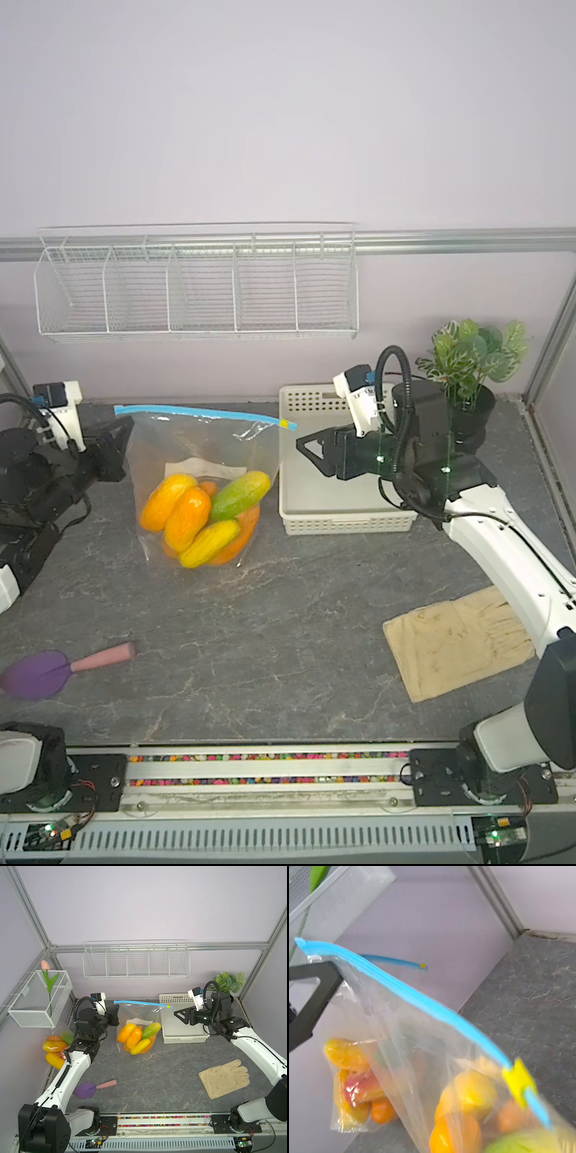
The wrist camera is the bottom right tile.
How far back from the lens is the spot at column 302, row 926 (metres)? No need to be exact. About 0.53m.
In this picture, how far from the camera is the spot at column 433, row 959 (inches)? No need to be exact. About 30in.
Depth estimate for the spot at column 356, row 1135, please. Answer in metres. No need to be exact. About 0.77m.
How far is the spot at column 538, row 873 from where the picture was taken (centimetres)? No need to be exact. About 62cm.
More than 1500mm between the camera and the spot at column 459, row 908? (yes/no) No.
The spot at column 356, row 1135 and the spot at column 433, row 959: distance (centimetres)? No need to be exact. About 41cm.
